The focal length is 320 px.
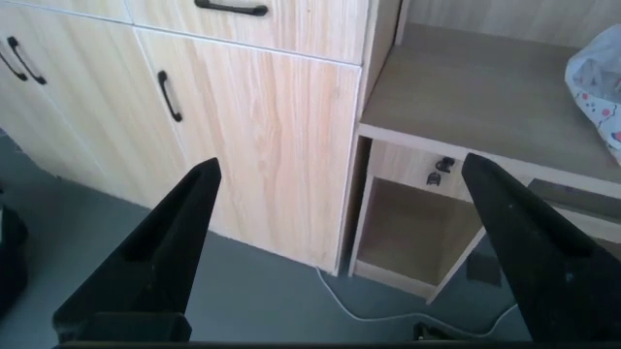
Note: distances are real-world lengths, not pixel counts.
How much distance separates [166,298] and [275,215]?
0.845 m

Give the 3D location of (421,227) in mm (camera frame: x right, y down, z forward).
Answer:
(391, 150, 1120)

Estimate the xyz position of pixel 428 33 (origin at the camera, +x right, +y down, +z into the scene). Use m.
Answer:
(0.301, -0.391, 0.803)

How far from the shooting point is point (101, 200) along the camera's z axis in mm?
1309

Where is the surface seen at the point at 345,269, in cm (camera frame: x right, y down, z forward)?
(12.4, 30.0, 113.1)

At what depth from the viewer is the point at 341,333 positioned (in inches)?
40.28

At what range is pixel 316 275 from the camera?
113.2 cm

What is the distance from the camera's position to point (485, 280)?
1103 mm

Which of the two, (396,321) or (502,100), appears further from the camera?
(396,321)

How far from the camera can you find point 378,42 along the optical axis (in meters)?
0.554

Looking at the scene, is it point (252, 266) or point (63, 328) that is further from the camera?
point (252, 266)

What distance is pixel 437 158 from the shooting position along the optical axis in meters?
0.594

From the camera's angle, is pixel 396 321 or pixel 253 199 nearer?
pixel 253 199

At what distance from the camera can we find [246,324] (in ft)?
3.391

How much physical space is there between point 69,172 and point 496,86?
1.455 meters

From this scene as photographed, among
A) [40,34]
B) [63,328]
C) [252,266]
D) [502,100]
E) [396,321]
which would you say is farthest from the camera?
[252,266]

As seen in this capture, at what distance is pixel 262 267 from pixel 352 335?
385 mm

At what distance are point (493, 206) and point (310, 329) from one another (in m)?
1.032

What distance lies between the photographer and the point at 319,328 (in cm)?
103.2

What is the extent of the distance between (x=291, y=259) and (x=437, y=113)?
721 mm

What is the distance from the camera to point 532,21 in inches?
29.72

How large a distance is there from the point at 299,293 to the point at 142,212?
71.5 cm

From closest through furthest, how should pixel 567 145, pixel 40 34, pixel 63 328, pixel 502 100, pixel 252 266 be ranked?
pixel 63 328 → pixel 567 145 → pixel 502 100 → pixel 40 34 → pixel 252 266
